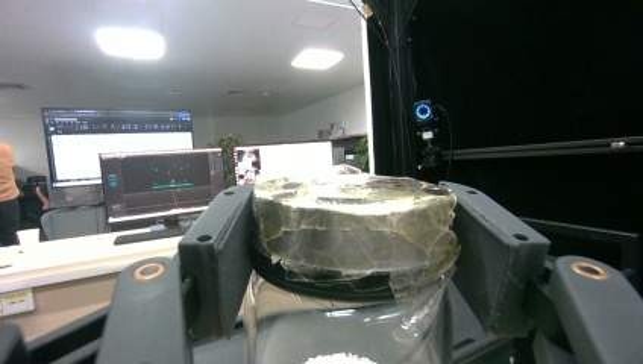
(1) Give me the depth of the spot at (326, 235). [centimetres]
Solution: 7.4 centimetres
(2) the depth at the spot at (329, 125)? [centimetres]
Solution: 565.4 centimetres
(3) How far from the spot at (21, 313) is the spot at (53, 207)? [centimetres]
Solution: 322.1 centimetres
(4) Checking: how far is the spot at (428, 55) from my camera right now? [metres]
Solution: 1.189 metres
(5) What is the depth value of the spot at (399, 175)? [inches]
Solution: 49.4 inches
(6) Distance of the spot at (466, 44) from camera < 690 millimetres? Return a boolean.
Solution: false
